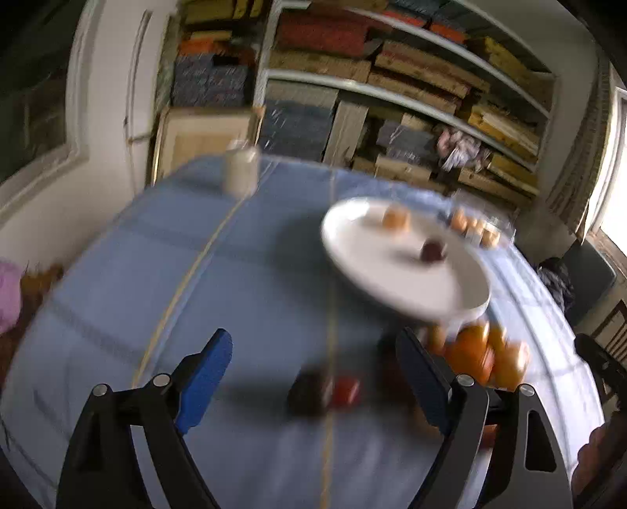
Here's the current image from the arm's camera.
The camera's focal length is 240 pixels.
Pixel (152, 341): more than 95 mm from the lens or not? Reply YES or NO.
YES.
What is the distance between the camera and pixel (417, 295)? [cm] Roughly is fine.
Pixel (417, 295) sits about 27 cm away.
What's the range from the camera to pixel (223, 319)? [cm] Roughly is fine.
Somewhere near 21 cm.
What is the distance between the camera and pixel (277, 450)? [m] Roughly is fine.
Its depth is about 0.13 m.
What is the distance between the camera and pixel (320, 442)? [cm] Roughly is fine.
Depth: 14 cm.
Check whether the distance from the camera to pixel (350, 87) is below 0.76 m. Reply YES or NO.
NO.
